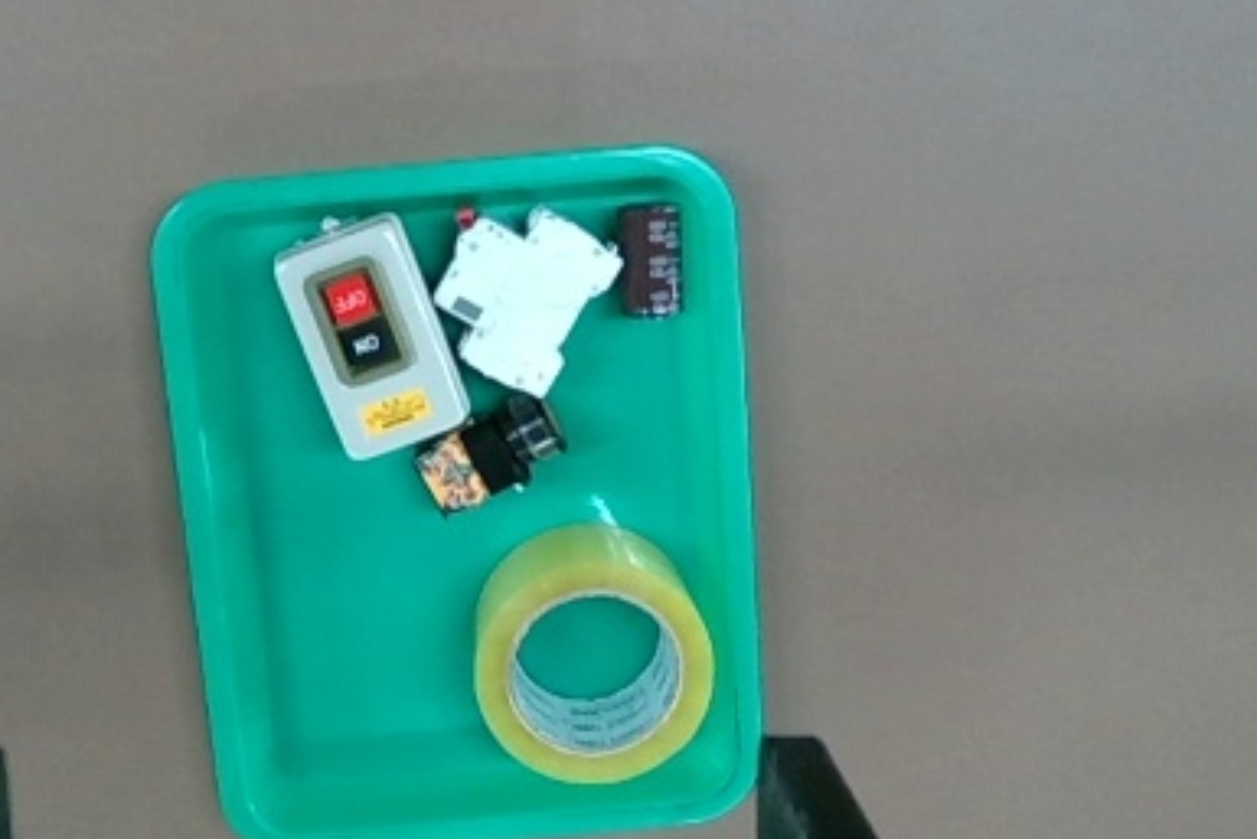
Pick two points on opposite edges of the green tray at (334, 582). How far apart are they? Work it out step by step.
Physical size ≈ 26.3 cm
Opposite edges: (186, 527), (749, 476)
Size in the image = √((749 - 186)² + (527 - 476)²) = 565 px
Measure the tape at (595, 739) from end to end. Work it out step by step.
Physical size ≈ 11.8 cm
Opposite edges: (594, 523), (594, 781)
Size in the image = 781 - 523 = 258 px
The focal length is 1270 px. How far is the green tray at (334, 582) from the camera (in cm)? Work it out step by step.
Depth = focal length · physical size / size in the image = 1270 · 26.3 / 565 = 59.1 cm
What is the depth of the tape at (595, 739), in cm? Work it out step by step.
Depth = focal length · physical size / size in the image = 1270 · 11.8 / 258 = 58.1 cm
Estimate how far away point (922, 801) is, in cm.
64.9
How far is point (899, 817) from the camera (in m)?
0.65
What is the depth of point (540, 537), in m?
0.61
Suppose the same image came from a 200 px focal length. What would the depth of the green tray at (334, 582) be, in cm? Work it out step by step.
Depth = focal length · physical size / size in the image = 200 · 26.3 / 565 = 9.3 cm
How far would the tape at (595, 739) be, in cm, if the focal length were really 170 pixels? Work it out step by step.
Depth = focal length · physical size / size in the image = 170 · 11.8 / 258 = 7.8 cm
